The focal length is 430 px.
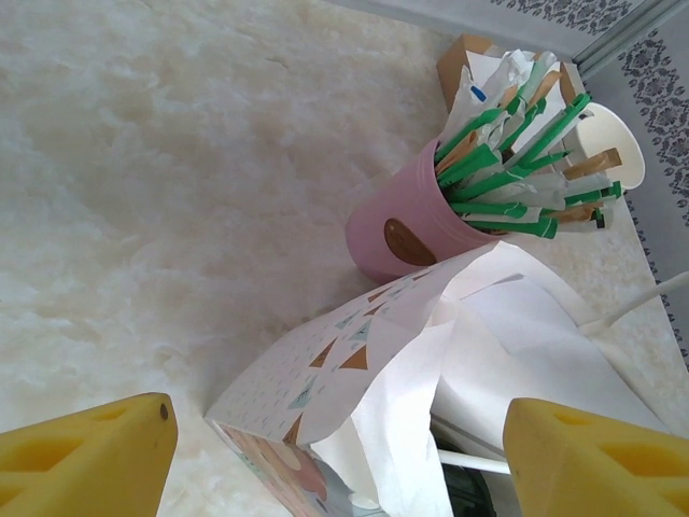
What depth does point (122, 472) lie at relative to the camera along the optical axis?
0.238 ft

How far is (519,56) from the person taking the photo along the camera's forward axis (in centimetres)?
27.7

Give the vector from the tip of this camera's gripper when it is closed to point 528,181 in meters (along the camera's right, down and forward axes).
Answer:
(0.126, -0.088, 0.185)

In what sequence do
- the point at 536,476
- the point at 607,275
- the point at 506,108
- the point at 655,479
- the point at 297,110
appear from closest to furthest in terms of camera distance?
the point at 655,479
the point at 536,476
the point at 506,108
the point at 297,110
the point at 607,275

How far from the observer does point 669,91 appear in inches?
27.91

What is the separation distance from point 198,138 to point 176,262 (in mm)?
133

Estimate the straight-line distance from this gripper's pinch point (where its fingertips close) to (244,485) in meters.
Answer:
0.304

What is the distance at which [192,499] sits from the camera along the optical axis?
1.080 ft

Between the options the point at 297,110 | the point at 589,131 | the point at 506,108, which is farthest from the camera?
the point at 297,110

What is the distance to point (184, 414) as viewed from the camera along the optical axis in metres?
0.346

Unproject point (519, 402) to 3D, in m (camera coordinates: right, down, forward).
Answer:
(0.038, 0.029, 0.088)

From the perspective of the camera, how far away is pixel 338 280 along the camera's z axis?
0.442 m

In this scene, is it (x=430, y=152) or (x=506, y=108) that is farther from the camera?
(x=430, y=152)

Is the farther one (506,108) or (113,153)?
(113,153)

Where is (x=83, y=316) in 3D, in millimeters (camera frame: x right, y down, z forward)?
(-204, 43, 338)

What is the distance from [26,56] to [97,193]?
0.146 meters

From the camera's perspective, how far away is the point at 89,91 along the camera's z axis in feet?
1.297

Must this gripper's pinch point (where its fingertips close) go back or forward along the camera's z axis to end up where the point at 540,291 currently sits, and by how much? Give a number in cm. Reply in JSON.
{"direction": "forward", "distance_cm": 8.4}

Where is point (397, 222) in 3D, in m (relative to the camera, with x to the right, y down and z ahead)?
(0.053, -0.035, 0.374)

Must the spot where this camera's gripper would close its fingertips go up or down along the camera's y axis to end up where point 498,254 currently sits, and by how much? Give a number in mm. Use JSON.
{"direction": "up", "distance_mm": 37}

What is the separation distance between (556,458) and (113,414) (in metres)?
0.082

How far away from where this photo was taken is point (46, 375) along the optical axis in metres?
0.316

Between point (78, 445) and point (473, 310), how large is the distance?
0.168 m

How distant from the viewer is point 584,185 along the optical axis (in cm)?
31.0

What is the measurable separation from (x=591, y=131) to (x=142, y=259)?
1.349 ft

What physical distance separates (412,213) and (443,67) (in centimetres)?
35.5

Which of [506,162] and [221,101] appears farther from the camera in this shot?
[221,101]
